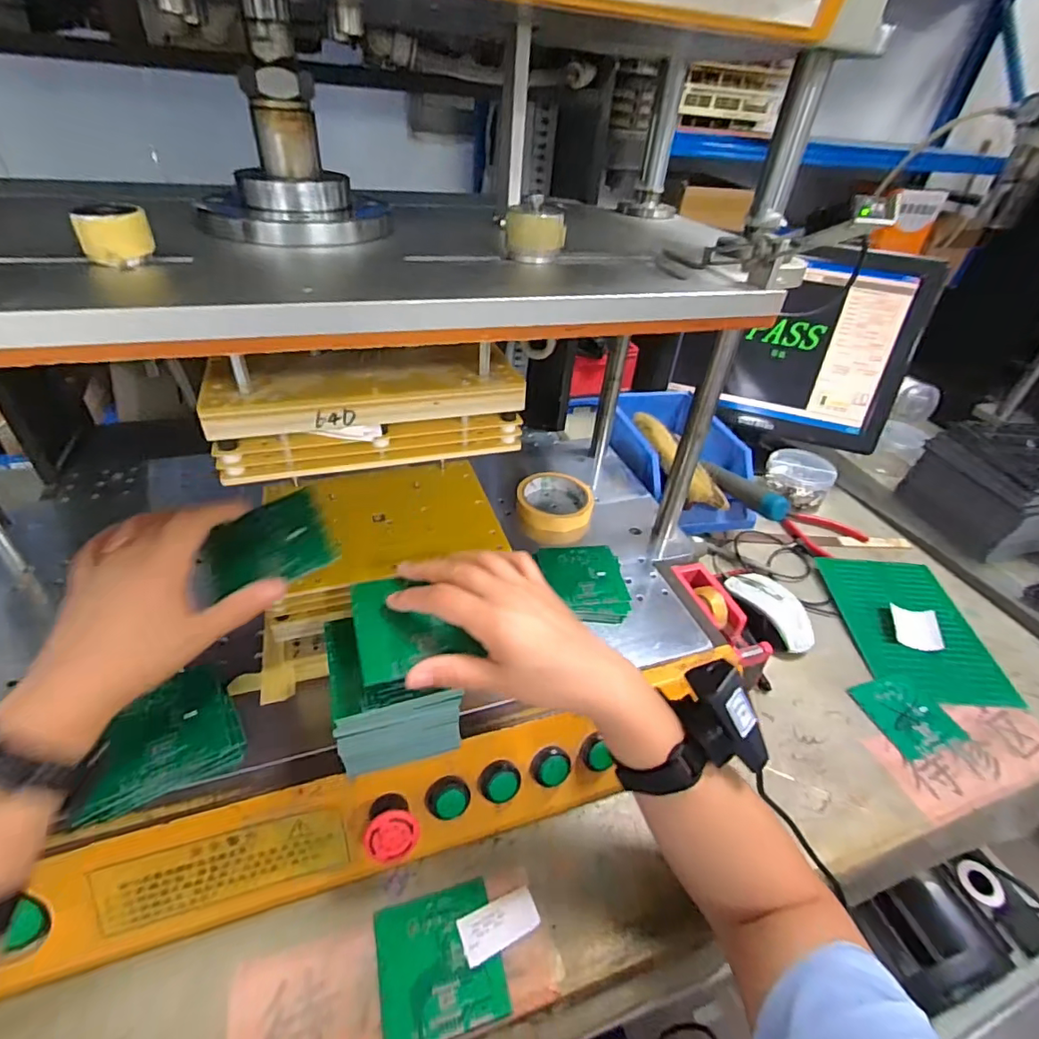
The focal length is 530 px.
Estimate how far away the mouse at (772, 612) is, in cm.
62.3
